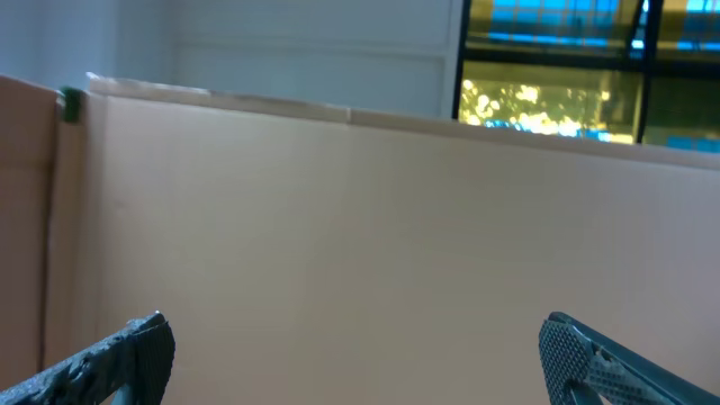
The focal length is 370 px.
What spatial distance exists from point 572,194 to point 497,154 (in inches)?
6.45

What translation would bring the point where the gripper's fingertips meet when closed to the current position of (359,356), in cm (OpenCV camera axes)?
(-0.4, 26.9, 62.9)

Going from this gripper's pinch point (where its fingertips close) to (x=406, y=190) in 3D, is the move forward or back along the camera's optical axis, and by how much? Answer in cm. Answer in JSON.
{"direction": "forward", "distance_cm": 62.0}

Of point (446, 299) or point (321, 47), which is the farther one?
point (321, 47)

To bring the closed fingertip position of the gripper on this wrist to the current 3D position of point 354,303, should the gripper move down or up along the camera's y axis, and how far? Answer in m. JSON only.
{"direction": "down", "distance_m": 0.162}

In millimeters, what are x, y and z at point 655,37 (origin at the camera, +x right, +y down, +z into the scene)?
(1599, -907, 1969)

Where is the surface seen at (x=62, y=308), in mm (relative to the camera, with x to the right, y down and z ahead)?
(-586, 205, 706)

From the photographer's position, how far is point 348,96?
2263 mm

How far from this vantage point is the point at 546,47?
81.16 inches

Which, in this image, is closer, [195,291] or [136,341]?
[136,341]

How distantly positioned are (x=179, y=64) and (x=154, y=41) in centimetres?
22.6

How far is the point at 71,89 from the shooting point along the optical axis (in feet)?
2.27

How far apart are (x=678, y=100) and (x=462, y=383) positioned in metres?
2.17

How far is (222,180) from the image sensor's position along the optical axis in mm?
727

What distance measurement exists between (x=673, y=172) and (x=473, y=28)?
1.69m

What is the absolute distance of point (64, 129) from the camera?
26.95 inches

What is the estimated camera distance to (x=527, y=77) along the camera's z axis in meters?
2.09

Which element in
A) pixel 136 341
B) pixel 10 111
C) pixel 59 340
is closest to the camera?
pixel 136 341

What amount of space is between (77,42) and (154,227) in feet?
6.88

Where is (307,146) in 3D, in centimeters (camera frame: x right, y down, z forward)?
(-10.7, -11.3, 72.1)

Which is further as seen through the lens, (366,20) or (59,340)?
(366,20)

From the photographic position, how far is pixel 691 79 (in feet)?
6.41

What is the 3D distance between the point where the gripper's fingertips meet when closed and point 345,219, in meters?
0.62

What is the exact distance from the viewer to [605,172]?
0.71 m

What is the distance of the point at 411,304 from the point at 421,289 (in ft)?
0.12

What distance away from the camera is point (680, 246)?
2.307 ft

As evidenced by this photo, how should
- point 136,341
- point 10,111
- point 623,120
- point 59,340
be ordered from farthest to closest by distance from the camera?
point 623,120 → point 59,340 → point 10,111 → point 136,341
